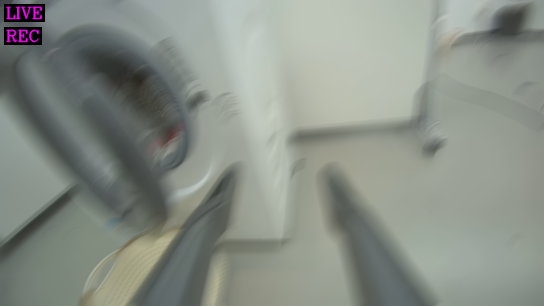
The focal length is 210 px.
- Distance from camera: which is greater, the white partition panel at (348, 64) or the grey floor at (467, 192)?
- The white partition panel
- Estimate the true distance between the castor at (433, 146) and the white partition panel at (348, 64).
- 48.1 centimeters
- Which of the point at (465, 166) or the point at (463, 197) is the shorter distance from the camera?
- The point at (463, 197)
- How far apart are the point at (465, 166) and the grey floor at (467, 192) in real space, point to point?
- 15.1 centimeters
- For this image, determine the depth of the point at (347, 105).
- 96.6 centimeters
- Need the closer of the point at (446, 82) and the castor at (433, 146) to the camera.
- The castor at (433, 146)
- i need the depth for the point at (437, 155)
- 85.1 centimeters
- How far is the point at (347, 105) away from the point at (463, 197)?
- 55.7 centimeters
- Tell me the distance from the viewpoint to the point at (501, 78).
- 133.9 centimeters
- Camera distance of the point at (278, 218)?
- 56.9 centimeters
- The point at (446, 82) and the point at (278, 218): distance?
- 167.7 centimeters
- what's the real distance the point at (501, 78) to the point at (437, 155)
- 113.7 centimeters
